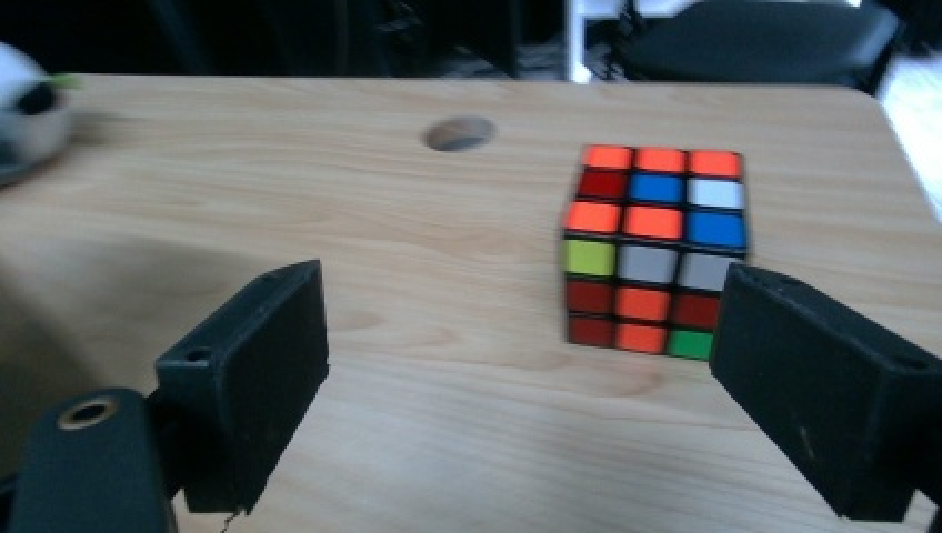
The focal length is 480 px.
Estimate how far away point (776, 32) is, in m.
0.806
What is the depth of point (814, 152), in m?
0.260
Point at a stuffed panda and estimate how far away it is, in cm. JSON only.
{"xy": [34, 112], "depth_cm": 34.5}
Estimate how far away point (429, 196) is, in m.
0.278
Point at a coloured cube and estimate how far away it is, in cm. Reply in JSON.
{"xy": [656, 232], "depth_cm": 15.0}
